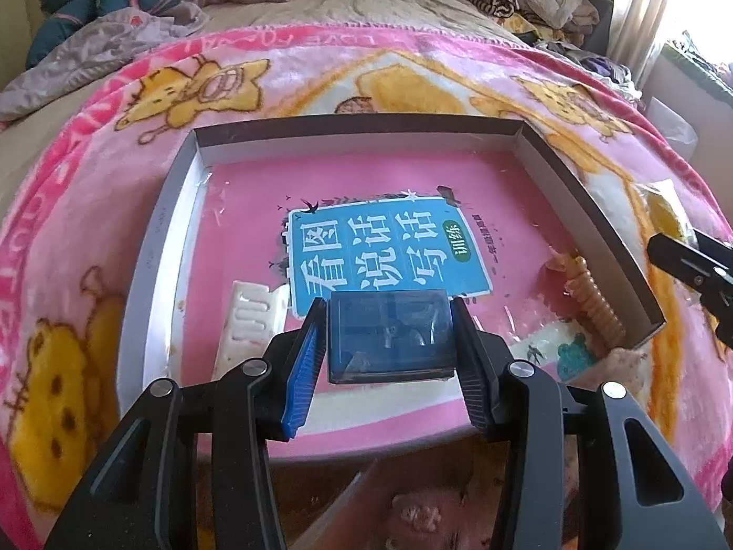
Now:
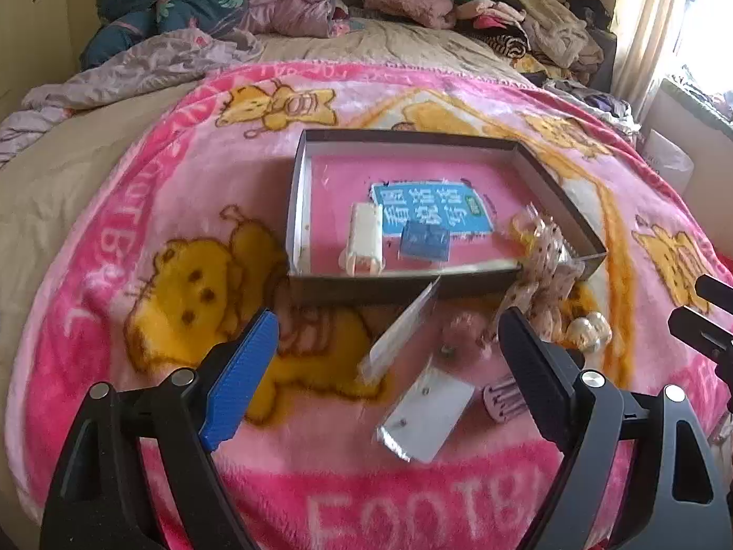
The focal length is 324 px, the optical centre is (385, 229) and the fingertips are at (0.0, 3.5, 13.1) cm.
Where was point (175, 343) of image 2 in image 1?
[50, 485]
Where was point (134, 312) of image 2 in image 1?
[10, 435]
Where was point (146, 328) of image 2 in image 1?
[22, 461]
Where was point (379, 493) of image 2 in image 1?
out of view
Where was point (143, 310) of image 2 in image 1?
[18, 433]
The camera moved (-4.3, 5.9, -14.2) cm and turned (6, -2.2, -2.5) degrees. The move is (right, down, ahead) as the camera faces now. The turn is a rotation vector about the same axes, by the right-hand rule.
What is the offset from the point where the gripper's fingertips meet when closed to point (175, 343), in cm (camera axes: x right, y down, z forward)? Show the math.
Same point in image 1: (50, 485)
Lens distortion: too large to triangulate
Estimated depth ≈ 18.7 cm
Right of the camera ≈ -15.1 cm
Down from the camera ≈ 8.2 cm
From the fingertips = (right, down, depth) - fingertips = (-15.1, 8.2, 18.7) - (0.0, 3.5, 13.1) = (-15.1, 4.7, 5.6) cm
Between the fingers? no
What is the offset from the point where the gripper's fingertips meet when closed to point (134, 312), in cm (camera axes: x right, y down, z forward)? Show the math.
Same point in image 1: (10, 435)
Lens distortion: too large to triangulate
Estimated depth ≈ 18.8 cm
Right of the camera ≈ -19.4 cm
Down from the camera ≈ 6.4 cm
From the fingertips = (right, down, depth) - fingertips = (-19.4, 6.4, 18.8) - (0.0, 3.5, 13.1) = (-19.4, 2.9, 5.7) cm
Between the fingers? no
